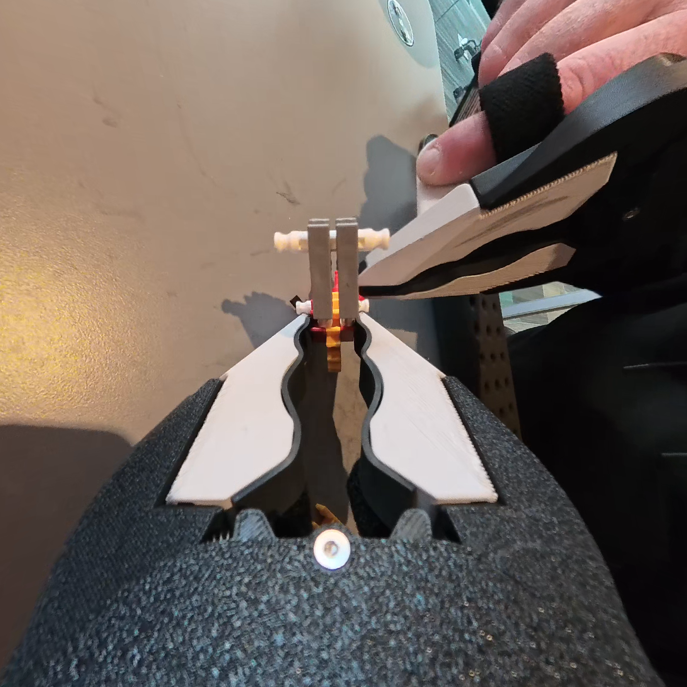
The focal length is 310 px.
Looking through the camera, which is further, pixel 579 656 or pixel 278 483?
pixel 278 483

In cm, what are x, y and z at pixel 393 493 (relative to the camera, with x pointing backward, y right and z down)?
(-6.8, 1.1, 3.4)

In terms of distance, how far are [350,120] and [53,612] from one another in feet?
0.806

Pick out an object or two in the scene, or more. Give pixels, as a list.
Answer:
- small toy build (332, 284)

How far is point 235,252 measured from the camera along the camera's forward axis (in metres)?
0.134

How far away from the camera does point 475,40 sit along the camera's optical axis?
280.2 cm

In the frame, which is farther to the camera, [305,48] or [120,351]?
[305,48]

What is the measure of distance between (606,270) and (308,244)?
32.9cm

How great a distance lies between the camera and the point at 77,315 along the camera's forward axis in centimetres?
9.4

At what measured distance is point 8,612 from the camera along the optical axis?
7.5cm

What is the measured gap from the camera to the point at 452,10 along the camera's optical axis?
256.1cm

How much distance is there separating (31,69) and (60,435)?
0.112 m

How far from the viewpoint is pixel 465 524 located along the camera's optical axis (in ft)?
0.190

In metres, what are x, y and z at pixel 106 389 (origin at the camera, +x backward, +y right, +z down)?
(-0.096, -0.075, 0.015)

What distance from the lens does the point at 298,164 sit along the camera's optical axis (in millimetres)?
167

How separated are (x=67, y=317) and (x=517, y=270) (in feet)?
0.578

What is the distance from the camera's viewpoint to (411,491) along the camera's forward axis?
6.4 cm

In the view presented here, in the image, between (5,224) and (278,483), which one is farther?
(5,224)
